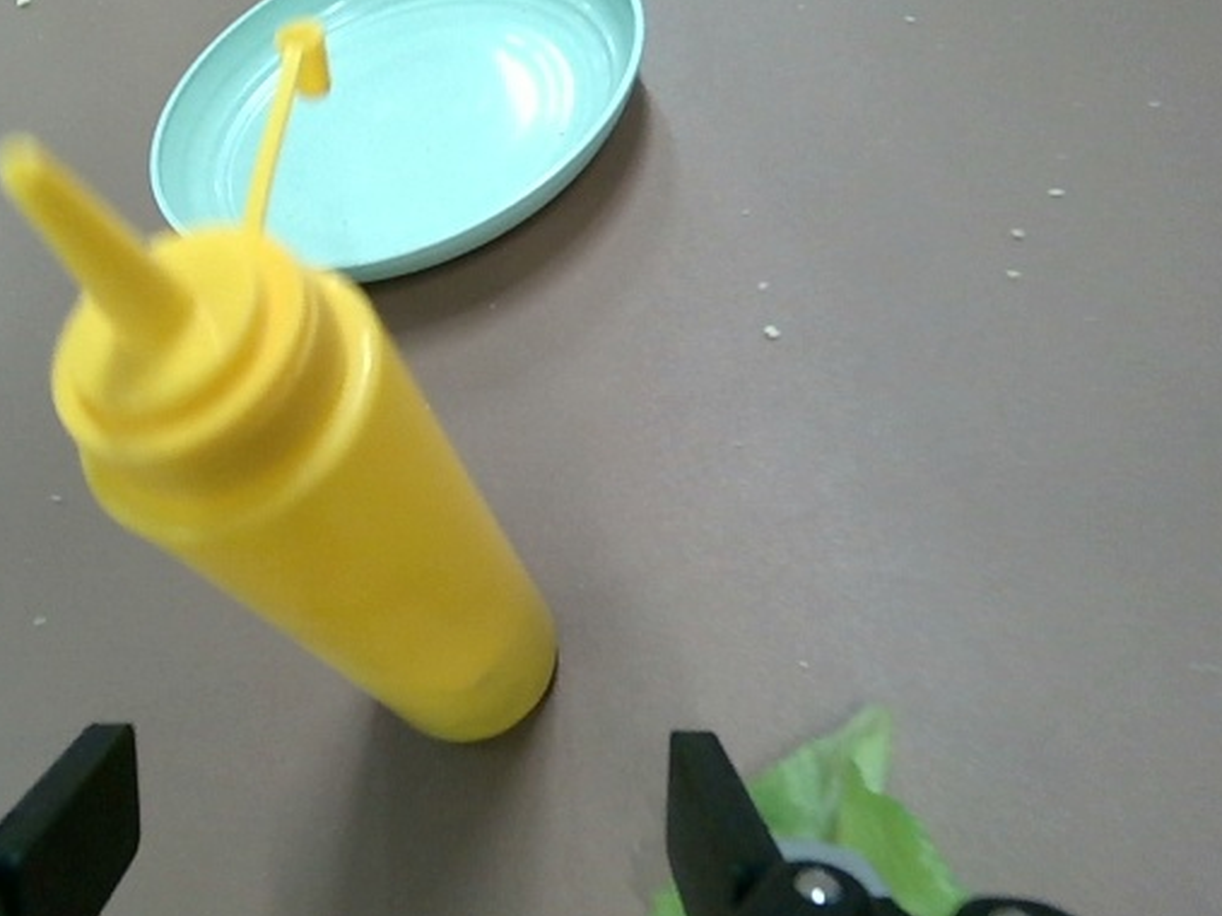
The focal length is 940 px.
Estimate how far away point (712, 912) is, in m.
0.12
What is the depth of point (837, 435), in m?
0.25
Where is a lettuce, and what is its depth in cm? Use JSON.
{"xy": [854, 820], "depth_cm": 19.3}
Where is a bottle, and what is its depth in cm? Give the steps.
Pixel: (326, 509)
Endpoints: (98, 496), (409, 374)
Span in pixels = sqrt((409 - 98)^2 + (496 - 374)^2) = 334 px
True span ≈ 4.8 cm
Depth = focal length * true span / span in pixels = 940 * 4.8 / 334 = 13.5 cm
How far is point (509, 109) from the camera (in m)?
0.36
